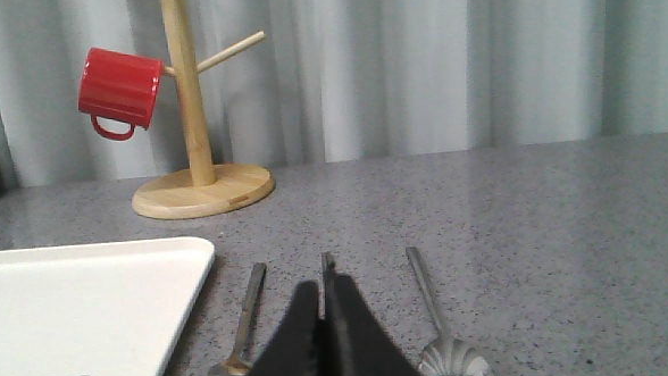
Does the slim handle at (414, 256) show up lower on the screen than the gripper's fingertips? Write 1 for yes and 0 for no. 0.
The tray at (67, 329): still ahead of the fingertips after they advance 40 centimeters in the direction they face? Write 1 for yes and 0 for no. 0
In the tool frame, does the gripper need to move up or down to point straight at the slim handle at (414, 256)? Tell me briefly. Move down.
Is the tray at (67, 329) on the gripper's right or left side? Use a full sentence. The side of the gripper that the tray at (67, 329) is on is the left.
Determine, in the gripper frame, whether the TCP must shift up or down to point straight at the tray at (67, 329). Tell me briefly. It's down in the gripper's frame.
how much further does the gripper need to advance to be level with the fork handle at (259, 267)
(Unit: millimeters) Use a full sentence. To be level with the fork handle at (259, 267), the gripper must still advance 275 millimeters.
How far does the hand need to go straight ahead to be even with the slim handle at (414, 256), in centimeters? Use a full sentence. Counting only the direction the gripper points, the slim handle at (414, 256) is ahead of the jaw tips by 26.8 centimeters.
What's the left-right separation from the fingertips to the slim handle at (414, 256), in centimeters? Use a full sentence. The left-right offset of the slim handle at (414, 256) with respect to the end effector is 6.8 centimeters to the right.
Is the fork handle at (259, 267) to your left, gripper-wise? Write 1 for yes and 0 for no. 1
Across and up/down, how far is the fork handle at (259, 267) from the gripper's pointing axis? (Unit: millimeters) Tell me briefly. Move 48 millimeters to the left and 152 millimeters down.
